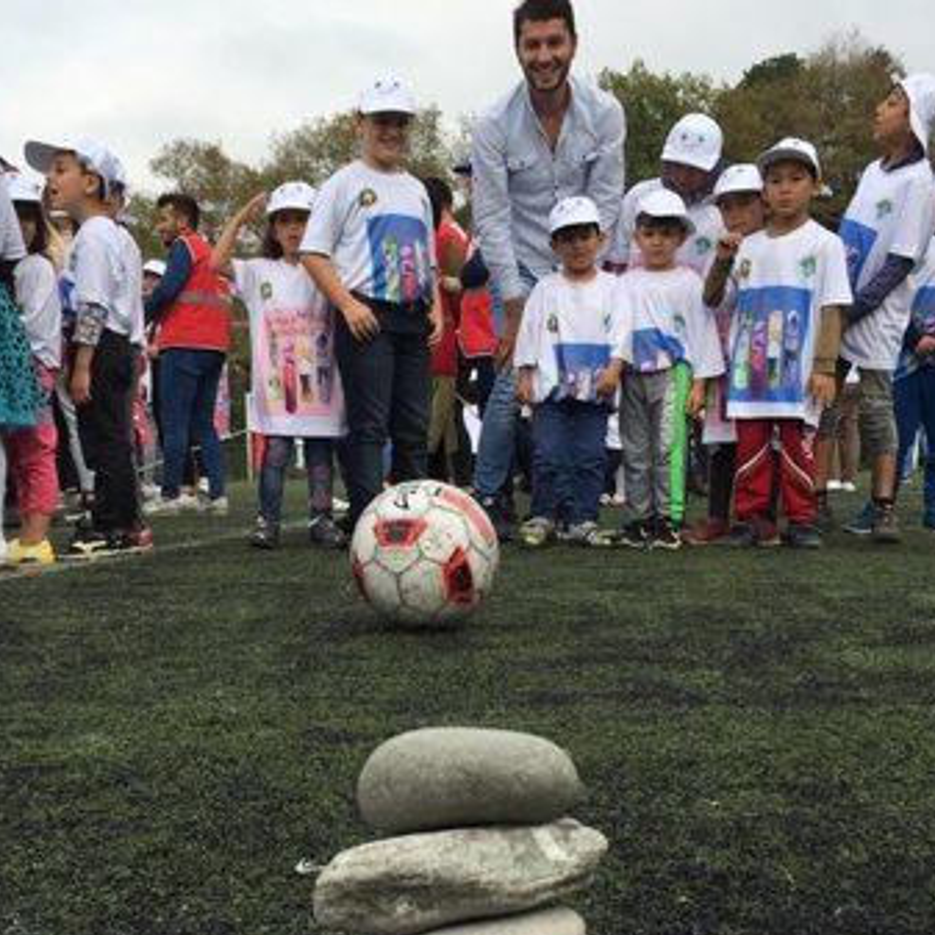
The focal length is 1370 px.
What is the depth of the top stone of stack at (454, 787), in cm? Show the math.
Edges: (356, 784), (577, 769)
Real size ≈ 21.7 cm
Size in pixels = √((577 − 356)² + (784 − 769)²) = 222 px
Distance = focal length × real size ÷ size in pixels = 1370 × 21.7 ÷ 222 = 133.9 cm
